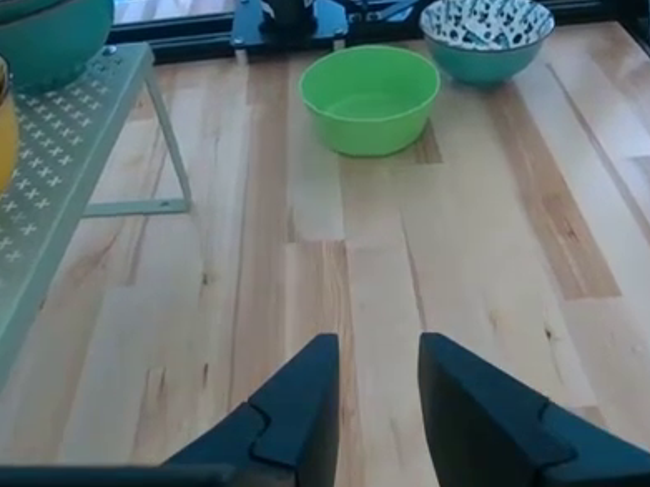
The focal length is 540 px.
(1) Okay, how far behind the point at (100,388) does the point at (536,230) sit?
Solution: Roughly 5.9cm.
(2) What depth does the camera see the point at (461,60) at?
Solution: Approximately 49.3cm.
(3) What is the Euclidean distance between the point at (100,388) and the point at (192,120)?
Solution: Roughly 28.7cm in a straight line.
